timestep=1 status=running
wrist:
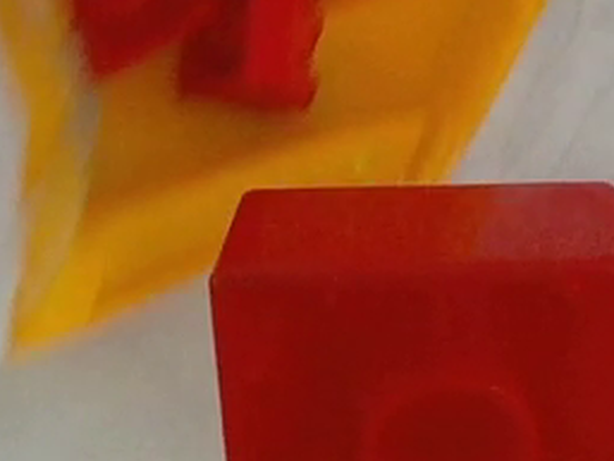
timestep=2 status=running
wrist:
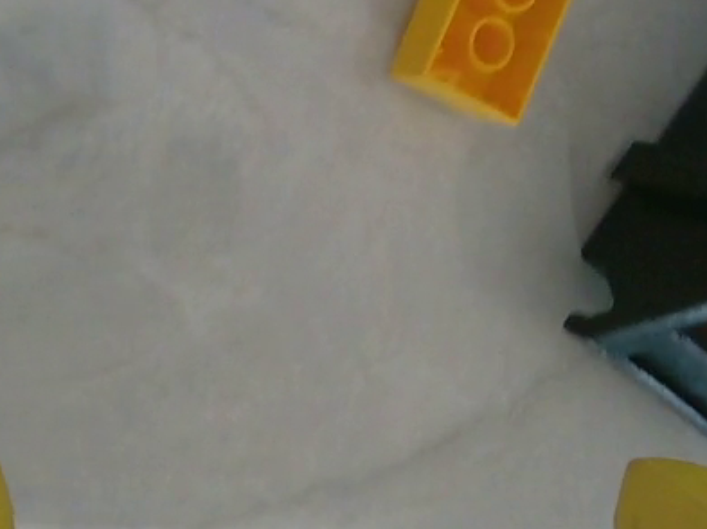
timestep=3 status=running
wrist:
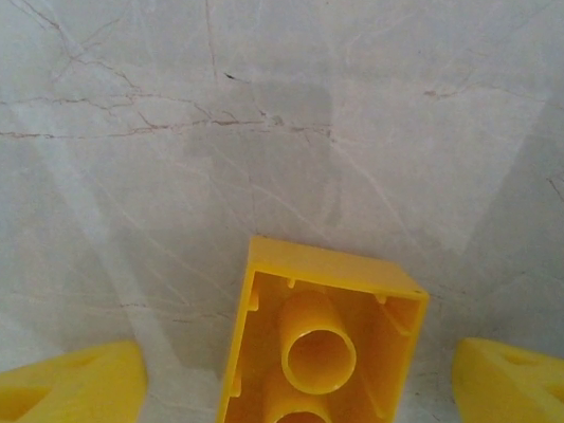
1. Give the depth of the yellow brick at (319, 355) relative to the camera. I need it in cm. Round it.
8 cm
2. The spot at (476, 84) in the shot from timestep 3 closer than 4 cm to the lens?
no
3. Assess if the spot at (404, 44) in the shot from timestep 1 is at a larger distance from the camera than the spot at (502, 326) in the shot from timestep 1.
yes
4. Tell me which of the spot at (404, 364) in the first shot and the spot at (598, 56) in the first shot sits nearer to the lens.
the spot at (404, 364) in the first shot
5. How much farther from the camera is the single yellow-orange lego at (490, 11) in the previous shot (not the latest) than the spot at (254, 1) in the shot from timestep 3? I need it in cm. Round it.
10 cm
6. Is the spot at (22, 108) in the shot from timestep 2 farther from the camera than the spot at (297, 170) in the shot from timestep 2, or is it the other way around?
the spot at (297, 170) in the shot from timestep 2
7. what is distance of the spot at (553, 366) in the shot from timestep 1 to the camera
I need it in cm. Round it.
6 cm
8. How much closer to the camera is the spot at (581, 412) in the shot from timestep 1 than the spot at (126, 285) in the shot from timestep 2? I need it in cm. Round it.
12 cm
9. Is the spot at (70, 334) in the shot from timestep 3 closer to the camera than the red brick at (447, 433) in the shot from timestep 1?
no
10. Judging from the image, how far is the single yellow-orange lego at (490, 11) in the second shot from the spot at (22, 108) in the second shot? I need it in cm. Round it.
12 cm
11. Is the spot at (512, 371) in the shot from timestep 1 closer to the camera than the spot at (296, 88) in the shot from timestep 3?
yes
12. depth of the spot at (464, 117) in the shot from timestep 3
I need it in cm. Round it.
9 cm
